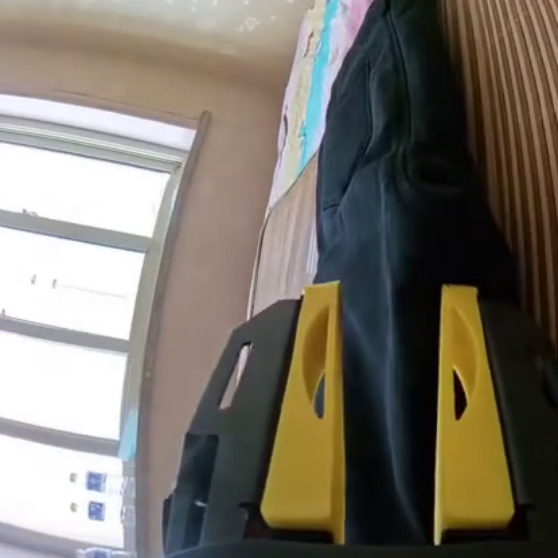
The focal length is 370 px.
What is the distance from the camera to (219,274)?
5.656 ft

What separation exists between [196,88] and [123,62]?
45.1 centimetres

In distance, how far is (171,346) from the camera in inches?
65.35

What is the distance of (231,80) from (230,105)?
16.1 centimetres

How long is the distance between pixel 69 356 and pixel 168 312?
2.092 feet

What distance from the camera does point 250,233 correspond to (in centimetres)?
176.5

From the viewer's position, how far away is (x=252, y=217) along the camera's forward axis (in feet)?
5.825

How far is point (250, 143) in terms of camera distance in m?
1.823

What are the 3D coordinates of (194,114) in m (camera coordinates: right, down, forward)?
(-0.451, -0.801, 1.803)

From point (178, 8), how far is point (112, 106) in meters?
0.570

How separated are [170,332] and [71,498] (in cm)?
102.5

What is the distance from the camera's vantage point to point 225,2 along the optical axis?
1408 mm

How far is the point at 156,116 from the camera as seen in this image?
1.776 m

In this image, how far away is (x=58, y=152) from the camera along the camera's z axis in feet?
6.333

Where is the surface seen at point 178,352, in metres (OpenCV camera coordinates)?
(-0.455, 0.317, 1.659)

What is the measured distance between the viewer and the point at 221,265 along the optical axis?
173.0cm

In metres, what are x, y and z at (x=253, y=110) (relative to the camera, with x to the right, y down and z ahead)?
(-0.162, -0.846, 1.846)
